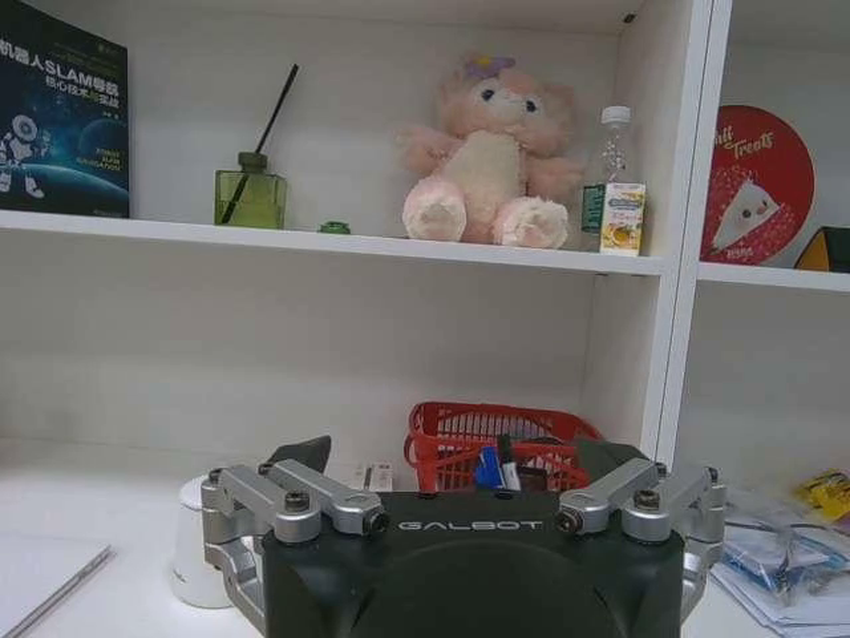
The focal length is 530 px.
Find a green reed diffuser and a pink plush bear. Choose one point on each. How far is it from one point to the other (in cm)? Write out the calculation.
Green reed diffuser: pixel (249, 193), depth ≈ 73.5 cm
Pink plush bear: pixel (497, 185), depth ≈ 63.8 cm
Offset across the image ≈ 33.6 cm
Depth offset = 73.5 - 63.8 = 9.7 cm
Straight-line distance = √(offset across the image² + depth offset²) = √(33.6² + 9.7²) = 35.0 cm
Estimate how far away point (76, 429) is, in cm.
82.2
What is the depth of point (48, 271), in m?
0.795
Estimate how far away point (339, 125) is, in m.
0.761
